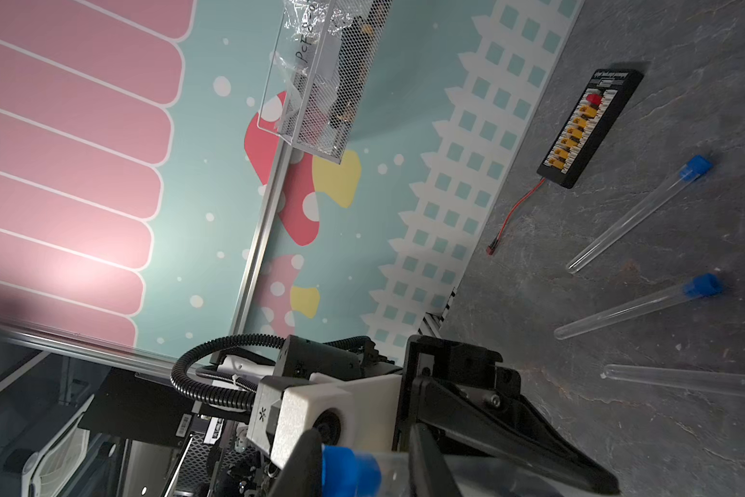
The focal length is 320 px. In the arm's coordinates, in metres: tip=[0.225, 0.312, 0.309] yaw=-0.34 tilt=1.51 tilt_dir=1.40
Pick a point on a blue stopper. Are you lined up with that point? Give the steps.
Blue stopper: at (705, 286)
Where the gripper would land if lowered vertically: (377, 458)
Gap right in the image ≈ 0.034 m
Gap up in the image ≈ 0.166 m
Image right, in the arm's axes = (cos(yaw), sin(yaw)) = (cos(-0.34), sin(-0.34)) = (0.943, -0.333)
Image up, in the arm's axes = (-sin(yaw), cos(yaw)) = (0.333, 0.943)
Move = gap right × image right + gap up × image up = 0.034 × (0.943, -0.333) + 0.166 × (0.333, 0.943) = (0.087, 0.145) m
Goal = tip + move = (0.225, 0.312) + (0.087, 0.145) = (0.312, 0.457) m
Distance to move = √(0.087² + 0.145²) = 0.169 m
Lined up (within 0.02 m)? 0.169 ≥ 0.02, so no
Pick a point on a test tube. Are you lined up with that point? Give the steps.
Test tube: at (699, 165)
Where the gripper would land if lowered vertically: (377, 458)
Gap right in the image ≈ 0.103 m
Gap up in the image ≈ 0.253 m
Image right, in the arm's axes = (cos(yaw), sin(yaw)) = (cos(-0.34), sin(-0.34)) = (0.943, -0.333)
Image up, in the arm's axes = (-sin(yaw), cos(yaw)) = (0.333, 0.943)
Move = gap right × image right + gap up × image up = 0.103 × (0.943, -0.333) + 0.253 × (0.333, 0.943) = (0.181, 0.204) m
Goal = tip + move = (0.225, 0.312) + (0.181, 0.204) = (0.406, 0.516) m
Distance to move = √(0.181² + 0.204²) = 0.273 m
Lined up (within 0.02 m)? 0.273 ≥ 0.02, so no
